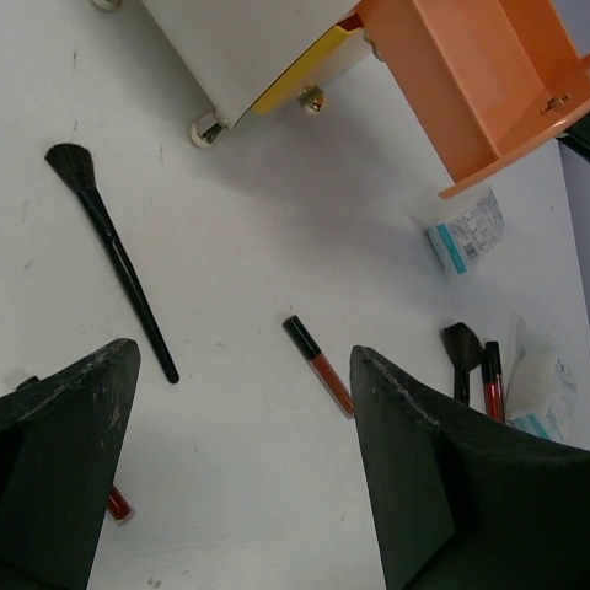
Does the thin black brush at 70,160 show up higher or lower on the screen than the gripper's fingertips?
higher
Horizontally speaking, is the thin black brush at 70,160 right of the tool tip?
no
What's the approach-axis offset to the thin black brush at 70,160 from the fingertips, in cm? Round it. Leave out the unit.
19
